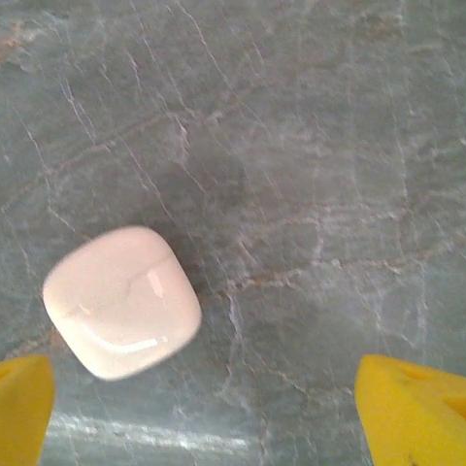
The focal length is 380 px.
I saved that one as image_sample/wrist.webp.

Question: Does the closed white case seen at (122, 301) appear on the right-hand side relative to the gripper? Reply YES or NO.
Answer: NO

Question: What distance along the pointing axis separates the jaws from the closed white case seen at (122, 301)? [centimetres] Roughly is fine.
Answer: 3

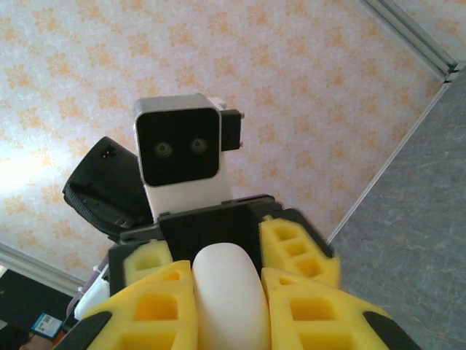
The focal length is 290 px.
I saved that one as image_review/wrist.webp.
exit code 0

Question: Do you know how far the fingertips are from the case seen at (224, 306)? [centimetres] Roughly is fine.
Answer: 3

